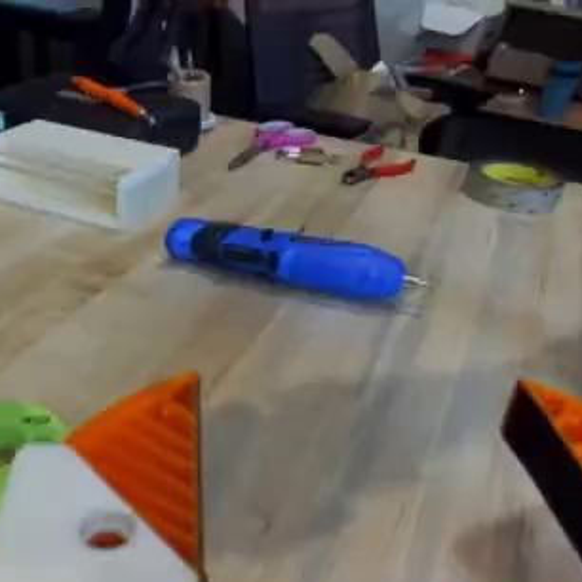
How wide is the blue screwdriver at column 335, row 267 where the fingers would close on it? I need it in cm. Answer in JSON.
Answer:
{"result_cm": 4.3}
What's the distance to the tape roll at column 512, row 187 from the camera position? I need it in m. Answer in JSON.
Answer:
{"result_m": 0.762}
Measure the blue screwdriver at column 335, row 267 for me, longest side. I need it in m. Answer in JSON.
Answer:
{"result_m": 0.205}
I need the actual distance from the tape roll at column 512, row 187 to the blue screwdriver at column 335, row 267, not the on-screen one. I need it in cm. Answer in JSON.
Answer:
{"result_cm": 33.0}
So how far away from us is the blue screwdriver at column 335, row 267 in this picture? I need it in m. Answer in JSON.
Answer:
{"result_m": 0.560}
